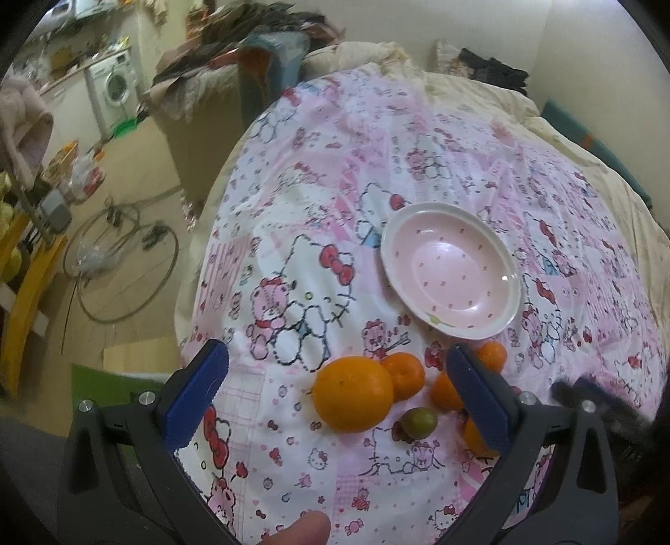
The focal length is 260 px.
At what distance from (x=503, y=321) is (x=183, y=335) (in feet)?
1.314

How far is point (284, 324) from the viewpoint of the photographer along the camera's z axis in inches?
9.04

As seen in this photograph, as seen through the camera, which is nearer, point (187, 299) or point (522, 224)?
point (187, 299)

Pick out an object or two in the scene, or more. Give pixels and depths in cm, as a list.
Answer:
- big orange (354, 394): 16.9 cm
- empty pink plate (452, 271): 31.7 cm

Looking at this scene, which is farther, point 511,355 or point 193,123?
point 193,123

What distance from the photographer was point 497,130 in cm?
62.1

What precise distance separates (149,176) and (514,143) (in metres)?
1.625

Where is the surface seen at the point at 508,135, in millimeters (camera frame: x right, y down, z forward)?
(484, -376, 537)

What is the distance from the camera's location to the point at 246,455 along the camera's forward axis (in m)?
0.156

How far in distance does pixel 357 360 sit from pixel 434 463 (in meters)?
0.130

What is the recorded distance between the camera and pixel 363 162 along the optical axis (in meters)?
0.401

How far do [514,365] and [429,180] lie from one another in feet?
1.023

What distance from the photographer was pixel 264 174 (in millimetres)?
372

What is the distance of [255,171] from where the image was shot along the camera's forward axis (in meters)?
0.367

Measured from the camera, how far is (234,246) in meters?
0.309

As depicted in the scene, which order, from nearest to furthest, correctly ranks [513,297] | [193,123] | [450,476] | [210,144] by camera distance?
[450,476] → [513,297] → [193,123] → [210,144]

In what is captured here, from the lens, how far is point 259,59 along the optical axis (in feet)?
1.010

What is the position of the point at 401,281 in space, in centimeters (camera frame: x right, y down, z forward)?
(7.2, 1.3, 28.3)
